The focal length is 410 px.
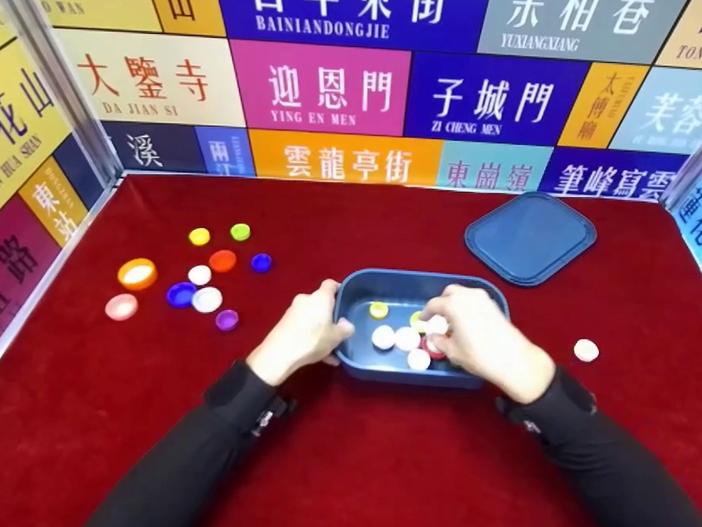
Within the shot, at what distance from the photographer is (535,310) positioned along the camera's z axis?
0.65 metres

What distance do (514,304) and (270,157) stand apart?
571 millimetres

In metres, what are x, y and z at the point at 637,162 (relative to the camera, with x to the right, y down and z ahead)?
(0.610, -0.215, 0.836)

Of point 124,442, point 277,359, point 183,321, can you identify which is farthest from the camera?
point 183,321

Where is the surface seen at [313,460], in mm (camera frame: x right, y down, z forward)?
(-45, 242, 516)

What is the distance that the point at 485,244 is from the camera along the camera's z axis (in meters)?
0.74

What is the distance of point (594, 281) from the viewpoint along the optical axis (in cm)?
68.2

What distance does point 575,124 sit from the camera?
0.77 metres

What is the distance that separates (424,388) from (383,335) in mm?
96

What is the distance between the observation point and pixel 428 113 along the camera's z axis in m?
0.78

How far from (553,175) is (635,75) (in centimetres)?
23.4

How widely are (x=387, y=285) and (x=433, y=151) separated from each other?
34.2 centimetres

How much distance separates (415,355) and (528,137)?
0.51 m

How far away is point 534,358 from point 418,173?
0.54 metres

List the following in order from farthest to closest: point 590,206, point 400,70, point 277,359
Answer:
1. point 590,206
2. point 400,70
3. point 277,359

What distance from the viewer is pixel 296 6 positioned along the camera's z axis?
660 mm

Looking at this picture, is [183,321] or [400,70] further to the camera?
[400,70]

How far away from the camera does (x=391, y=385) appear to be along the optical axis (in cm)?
56.9

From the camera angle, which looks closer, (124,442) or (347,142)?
(124,442)

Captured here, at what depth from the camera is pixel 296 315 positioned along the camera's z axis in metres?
0.52

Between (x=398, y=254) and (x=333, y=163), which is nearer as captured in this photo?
(x=398, y=254)

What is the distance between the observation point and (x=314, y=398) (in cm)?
56.2

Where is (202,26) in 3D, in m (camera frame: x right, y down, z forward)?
(-0.240, -0.385, 0.698)
